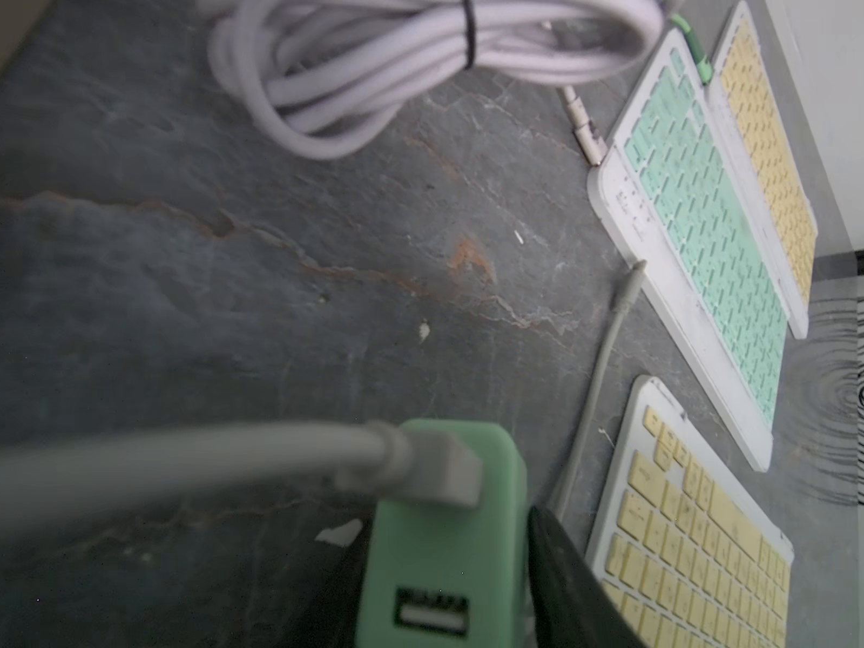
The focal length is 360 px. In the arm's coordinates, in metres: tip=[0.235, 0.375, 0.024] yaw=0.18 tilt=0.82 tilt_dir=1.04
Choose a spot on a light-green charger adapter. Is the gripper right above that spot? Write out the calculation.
Light-green charger adapter: at (441, 595)
Going straight down, the gripper lands at: (434, 511)
Gap right in the image ≈ -0.021 m
Gap up in the image ≈ 0.002 m
Image right, in the arm's axes = (cos(yaw), sin(yaw)) = (cos(0.18), sin(0.18)) = (0.984, 0.179)
Image up, in the arm's axes = (-sin(yaw), cos(yaw)) = (-0.179, 0.984)
Move = gap right · image right + gap up · image up = -0.021 · (0.984, 0.179) + 0.002 · (-0.179, 0.984) = (-0.021, -0.002) m
New position = tip + move = (0.235, 0.375) + (-0.021, -0.002) = (0.214, 0.373) m
Distance to move = √((-0.021)² + (-0.002)²) = 0.021 m
Lined up (within 0.02 m)? 0.021 ≥ 0.02, so no
